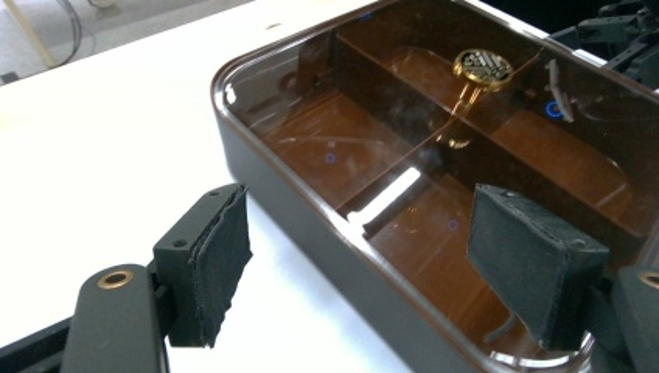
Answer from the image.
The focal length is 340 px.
Point to a gold knob.

x=484, y=66

What's the camera's distance to the spot at x=42, y=159?

244 mm.

Estimate the distance that separates the spot at x=460, y=139 and the spot at x=246, y=103.

156 mm.

